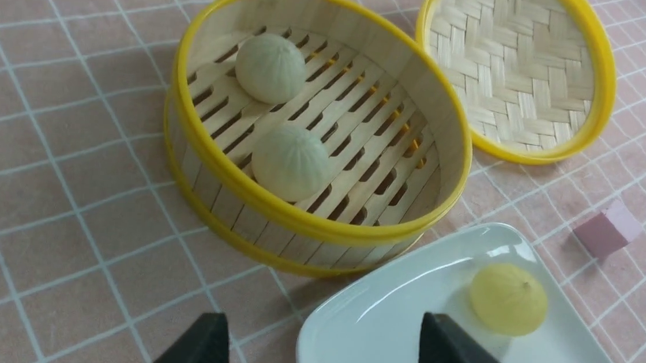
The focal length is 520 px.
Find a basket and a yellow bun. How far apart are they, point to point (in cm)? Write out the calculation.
Basket: at (289, 219), depth ≈ 29.8 cm
Yellow bun: at (508, 299), depth ≈ 36.2 cm
Gap across the image ≈ 16.0 cm
Depth gap = 36.2 - 29.8 = 6.4 cm
Distance = √(gap across the image² + depth gap²) = √(16.0² + 6.4²) = 17.2 cm
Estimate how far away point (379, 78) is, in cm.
43.3
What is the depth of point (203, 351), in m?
0.096
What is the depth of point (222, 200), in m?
0.315
